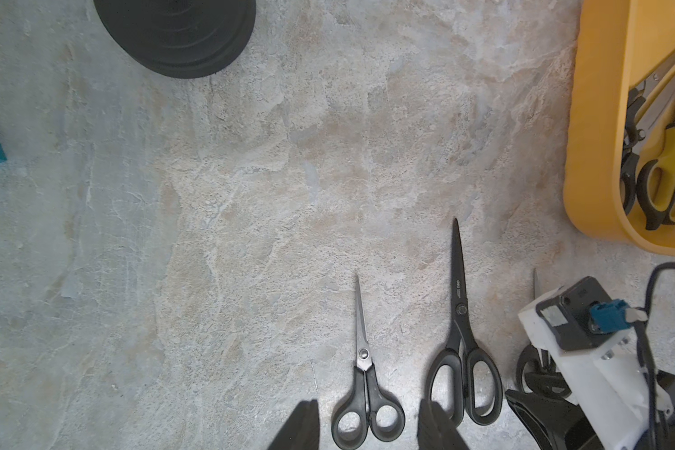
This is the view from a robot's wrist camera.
What's the lateral misalignment of the yellow storage box at x=591, y=143 relative to the jaws? In inches, please.
6.8 in right.
Along the tool's pointing axis, how far past the tip is the yellow storage box at x=591, y=143? In inches, please.
Approximately 7.1 in.
